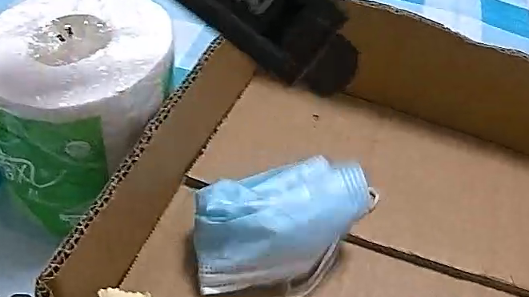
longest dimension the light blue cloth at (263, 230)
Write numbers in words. nine centimetres
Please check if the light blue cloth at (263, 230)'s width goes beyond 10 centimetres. no
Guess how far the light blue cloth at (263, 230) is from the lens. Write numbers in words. twenty-seven centimetres
